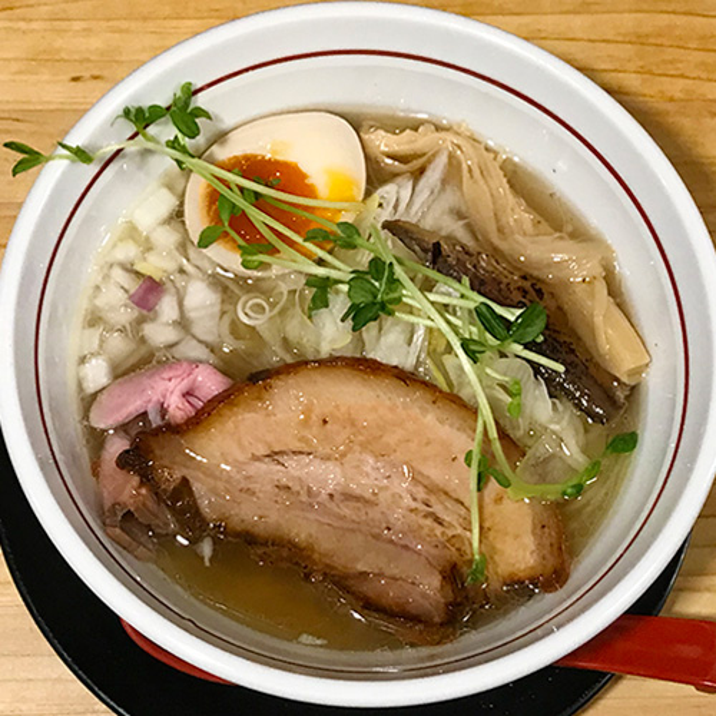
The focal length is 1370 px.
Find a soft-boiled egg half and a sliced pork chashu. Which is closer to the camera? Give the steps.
Soft-boiled egg half: at (281, 168), depth ≈ 40.7 cm
Sliced pork chashu: at (354, 487), depth ≈ 36.9 cm
Comparison: 36.9 < 40.7
Answer: sliced pork chashu
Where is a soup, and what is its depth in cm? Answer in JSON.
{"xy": [358, 378], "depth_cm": 37.0}
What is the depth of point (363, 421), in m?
0.37
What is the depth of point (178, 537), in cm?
37.8
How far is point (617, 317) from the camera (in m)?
0.38
